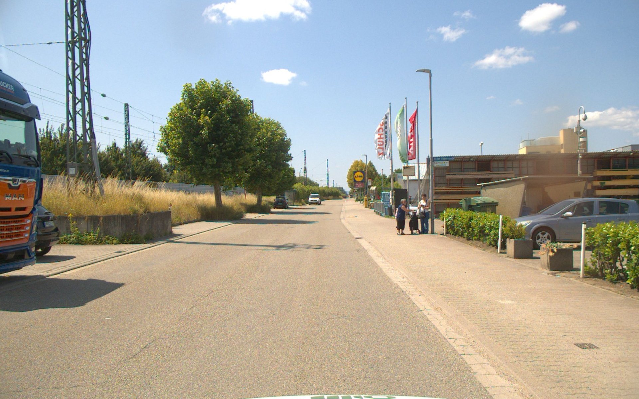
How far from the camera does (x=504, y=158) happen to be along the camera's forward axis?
53.4 metres

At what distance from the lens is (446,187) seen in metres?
53.5

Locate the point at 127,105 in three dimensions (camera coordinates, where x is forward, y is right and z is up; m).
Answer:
(67.71, -24.90, 10.89)

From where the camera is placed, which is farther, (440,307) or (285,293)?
(285,293)

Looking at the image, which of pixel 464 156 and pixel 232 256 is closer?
pixel 232 256

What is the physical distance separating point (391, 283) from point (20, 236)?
22.0 feet

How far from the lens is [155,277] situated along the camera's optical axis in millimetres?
10577

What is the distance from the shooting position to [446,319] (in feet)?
22.5

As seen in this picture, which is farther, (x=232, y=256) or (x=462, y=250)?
(x=462, y=250)

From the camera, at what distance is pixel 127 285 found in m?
9.63

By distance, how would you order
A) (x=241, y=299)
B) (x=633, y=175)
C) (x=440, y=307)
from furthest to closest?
1. (x=633, y=175)
2. (x=241, y=299)
3. (x=440, y=307)

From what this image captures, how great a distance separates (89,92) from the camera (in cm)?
2022

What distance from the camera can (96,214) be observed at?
58.4 ft

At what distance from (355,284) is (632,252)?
456 centimetres

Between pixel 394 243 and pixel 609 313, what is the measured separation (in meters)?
10.9

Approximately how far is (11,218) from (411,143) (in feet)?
109

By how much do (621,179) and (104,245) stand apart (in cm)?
4883

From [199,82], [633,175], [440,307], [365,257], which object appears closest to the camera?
[440,307]

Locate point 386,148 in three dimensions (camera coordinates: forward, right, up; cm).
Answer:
(4014, 463, 338)

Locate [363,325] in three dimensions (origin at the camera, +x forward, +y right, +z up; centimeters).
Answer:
(653, 47, -149)

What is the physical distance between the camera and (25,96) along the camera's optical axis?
10.1 m

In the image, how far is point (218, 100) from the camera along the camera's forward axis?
35.9 meters

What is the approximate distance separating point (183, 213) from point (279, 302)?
25.2 m
